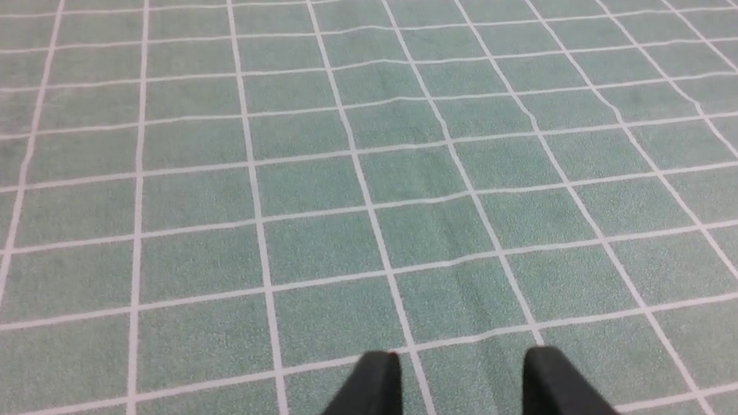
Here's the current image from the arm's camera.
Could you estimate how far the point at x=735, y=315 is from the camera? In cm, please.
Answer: 28.0
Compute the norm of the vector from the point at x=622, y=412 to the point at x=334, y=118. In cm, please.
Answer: 20.3
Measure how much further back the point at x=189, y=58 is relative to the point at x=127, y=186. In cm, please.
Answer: 8.2
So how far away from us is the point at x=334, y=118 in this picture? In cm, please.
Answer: 37.5
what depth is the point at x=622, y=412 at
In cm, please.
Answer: 24.6
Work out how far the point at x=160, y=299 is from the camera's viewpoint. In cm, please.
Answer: 28.4
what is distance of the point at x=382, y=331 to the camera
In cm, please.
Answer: 27.3
